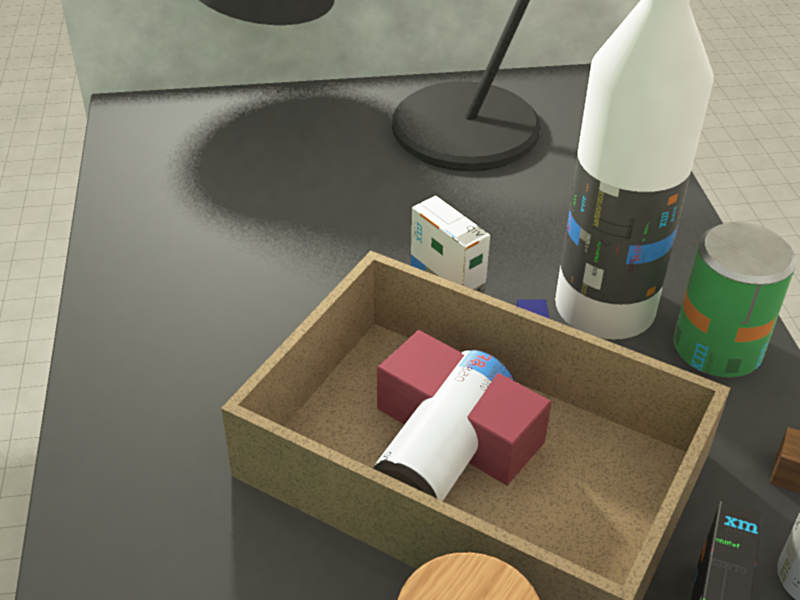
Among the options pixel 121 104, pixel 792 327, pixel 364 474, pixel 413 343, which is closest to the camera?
pixel 364 474

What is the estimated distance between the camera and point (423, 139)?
3.509 ft

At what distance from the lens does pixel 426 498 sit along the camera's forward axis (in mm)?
661

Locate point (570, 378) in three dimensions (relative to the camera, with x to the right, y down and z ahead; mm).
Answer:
(132, 61, 802)

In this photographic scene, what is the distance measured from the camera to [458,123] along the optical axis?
3.586ft

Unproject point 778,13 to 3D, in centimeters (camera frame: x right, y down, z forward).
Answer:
(97.0, -73.4, 264.3)

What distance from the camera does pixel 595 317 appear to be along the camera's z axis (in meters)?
0.867

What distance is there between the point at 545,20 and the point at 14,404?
1.012m

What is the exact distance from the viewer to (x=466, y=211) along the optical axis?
1009 millimetres

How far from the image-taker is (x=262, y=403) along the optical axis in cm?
75.0

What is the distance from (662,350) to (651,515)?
0.577 feet

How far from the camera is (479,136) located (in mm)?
1075

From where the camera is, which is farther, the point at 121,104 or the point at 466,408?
the point at 121,104

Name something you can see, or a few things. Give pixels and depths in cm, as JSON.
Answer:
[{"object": "can", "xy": [442, 429], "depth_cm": 72.9}]

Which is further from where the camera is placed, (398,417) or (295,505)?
(398,417)

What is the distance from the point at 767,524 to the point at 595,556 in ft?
0.432

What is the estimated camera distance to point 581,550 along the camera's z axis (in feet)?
2.355

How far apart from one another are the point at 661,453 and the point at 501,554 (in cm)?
19.7
